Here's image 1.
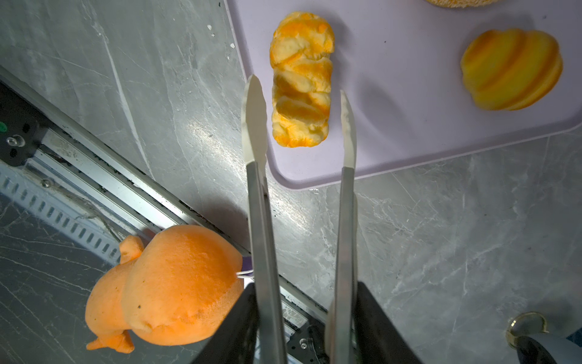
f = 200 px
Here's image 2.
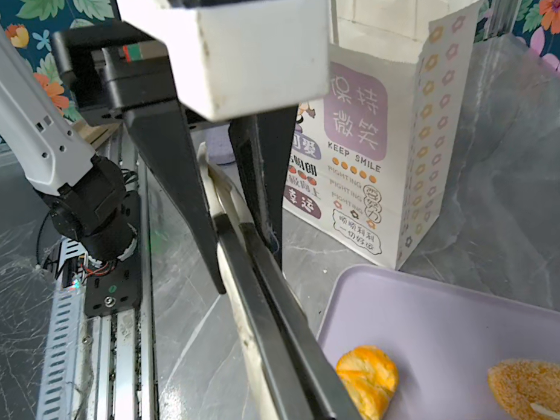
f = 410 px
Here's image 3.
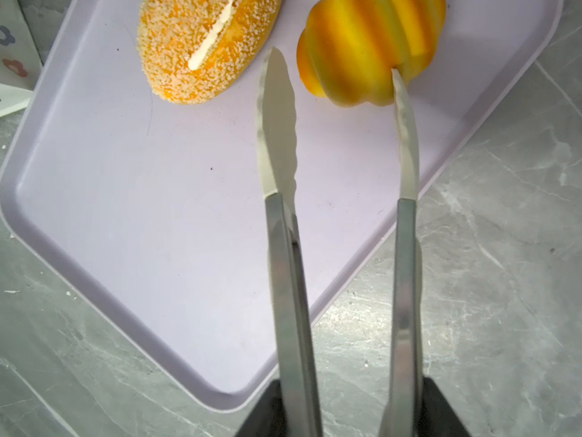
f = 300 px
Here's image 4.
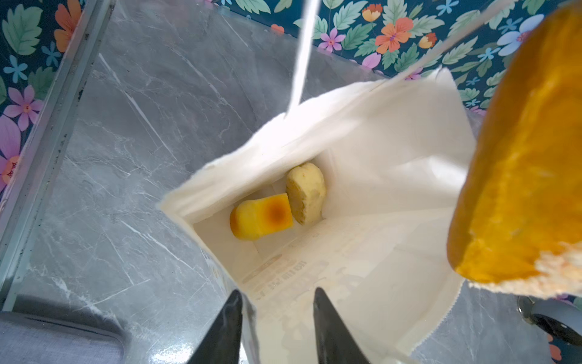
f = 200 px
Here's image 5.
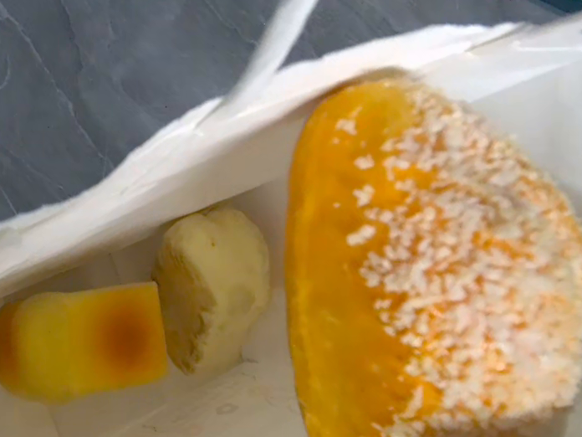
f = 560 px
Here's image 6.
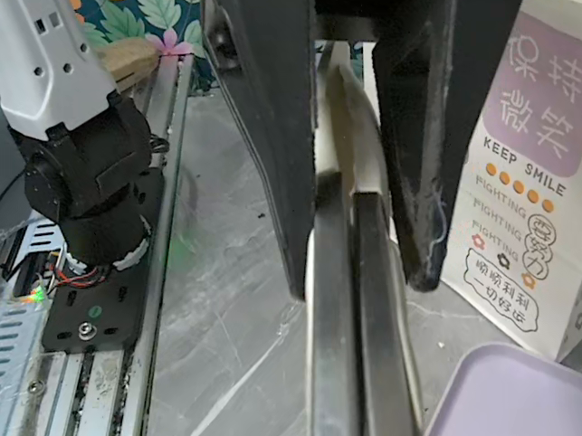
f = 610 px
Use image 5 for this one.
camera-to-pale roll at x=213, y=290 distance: 0.286 m
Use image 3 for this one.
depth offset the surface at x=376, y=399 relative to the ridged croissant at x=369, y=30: 0.091 m
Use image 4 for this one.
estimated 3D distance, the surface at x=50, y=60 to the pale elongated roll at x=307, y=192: 0.468 m
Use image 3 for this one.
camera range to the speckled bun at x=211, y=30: 0.182 m
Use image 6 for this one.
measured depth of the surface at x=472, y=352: 0.452 m
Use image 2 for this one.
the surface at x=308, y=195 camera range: 0.524 m
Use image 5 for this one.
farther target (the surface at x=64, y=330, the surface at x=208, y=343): the surface at x=208, y=343
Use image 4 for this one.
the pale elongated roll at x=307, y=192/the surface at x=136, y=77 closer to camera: the pale elongated roll at x=307, y=192
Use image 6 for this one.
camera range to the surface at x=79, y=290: 0.532 m
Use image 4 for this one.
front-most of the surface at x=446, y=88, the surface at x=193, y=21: the surface at x=446, y=88
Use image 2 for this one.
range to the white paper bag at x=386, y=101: 0.340 m
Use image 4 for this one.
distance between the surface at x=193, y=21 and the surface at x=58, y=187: 0.352 m
